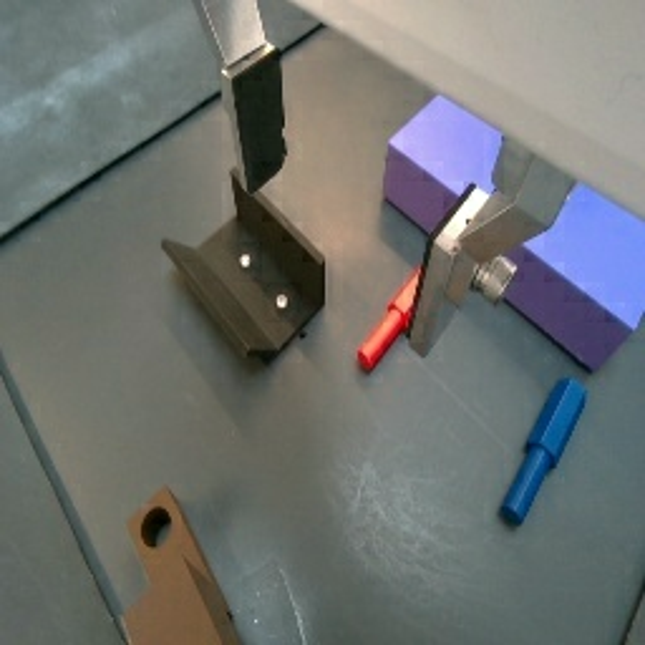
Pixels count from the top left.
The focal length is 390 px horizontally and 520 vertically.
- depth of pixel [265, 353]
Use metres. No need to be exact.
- About 0.32 m from the camera.
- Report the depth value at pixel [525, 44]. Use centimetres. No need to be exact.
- About 6 cm.
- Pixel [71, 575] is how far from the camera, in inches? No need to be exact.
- Roughly 10 in from the viewpoint.
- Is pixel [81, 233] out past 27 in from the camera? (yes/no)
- No
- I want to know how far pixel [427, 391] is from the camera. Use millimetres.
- Depth: 323 mm.
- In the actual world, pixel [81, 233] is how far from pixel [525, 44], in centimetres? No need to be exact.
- I'd say 43 cm.
